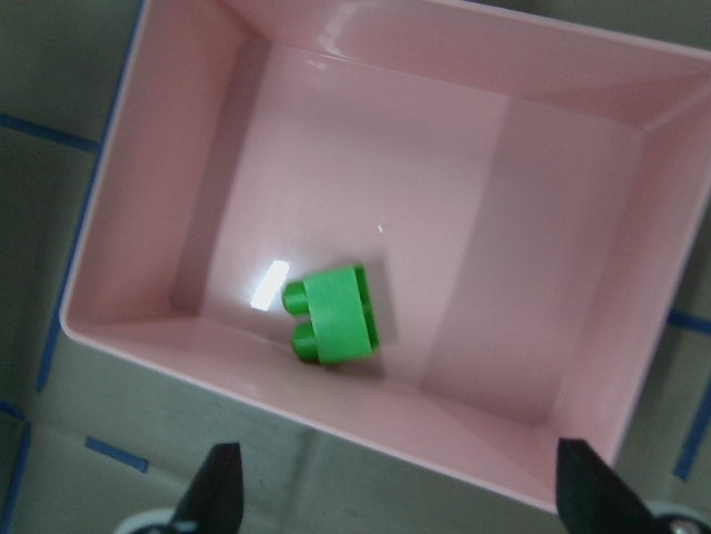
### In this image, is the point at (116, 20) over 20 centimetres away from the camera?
yes

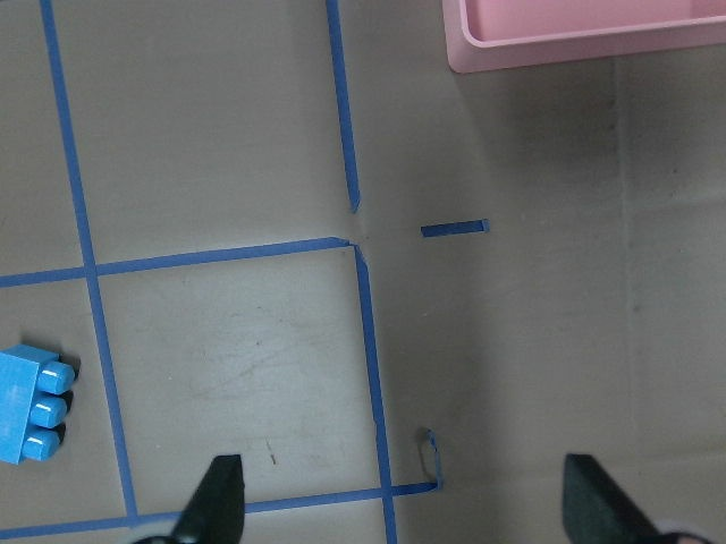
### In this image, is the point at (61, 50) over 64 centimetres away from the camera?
no

